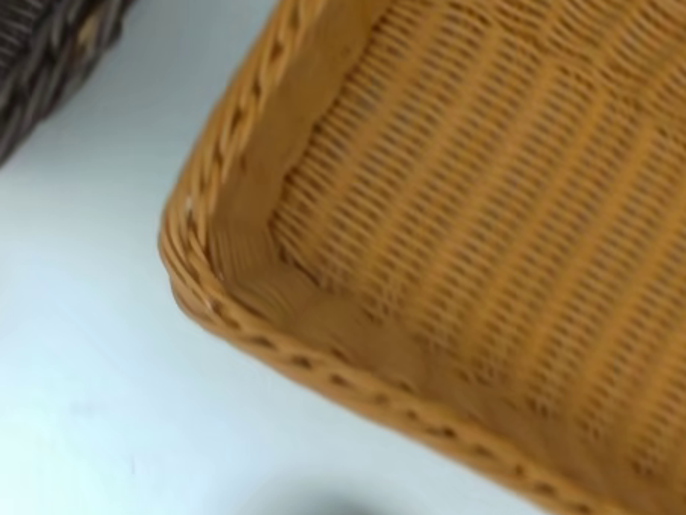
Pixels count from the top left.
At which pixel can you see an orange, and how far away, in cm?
Not visible.
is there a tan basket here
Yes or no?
Yes.
